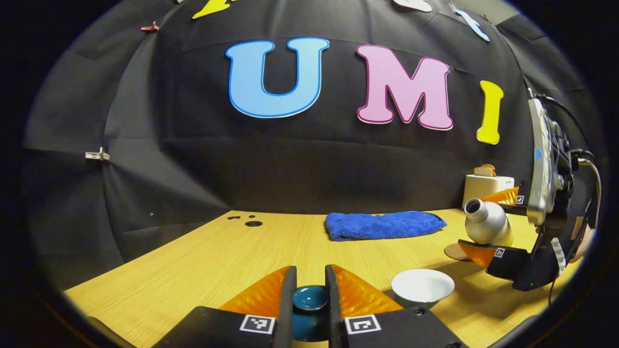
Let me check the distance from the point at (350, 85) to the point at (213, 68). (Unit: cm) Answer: 46.9
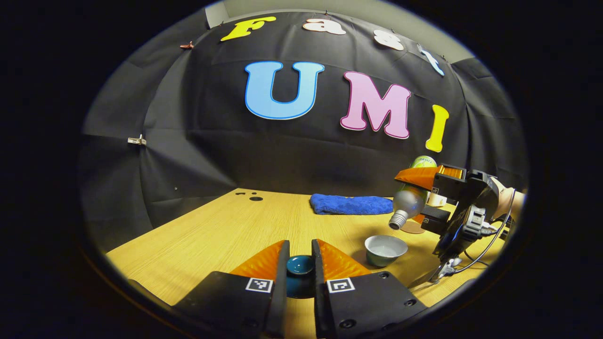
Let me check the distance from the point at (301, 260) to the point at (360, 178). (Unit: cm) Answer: 63.9
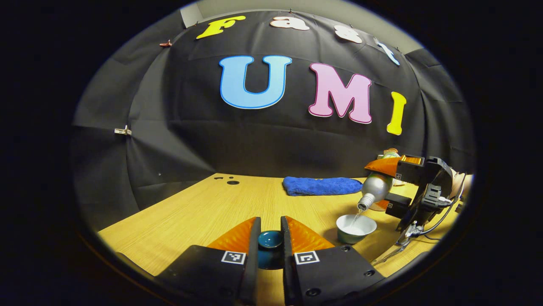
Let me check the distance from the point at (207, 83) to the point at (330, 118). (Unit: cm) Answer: 62.1
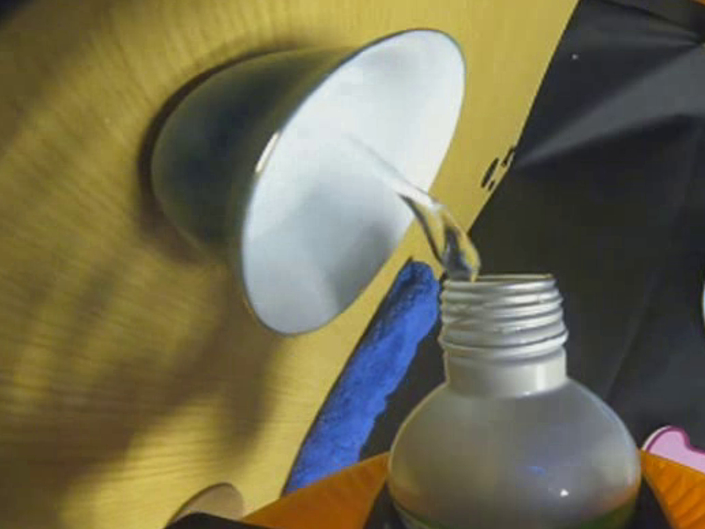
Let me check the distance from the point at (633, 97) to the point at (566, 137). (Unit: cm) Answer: 13.1
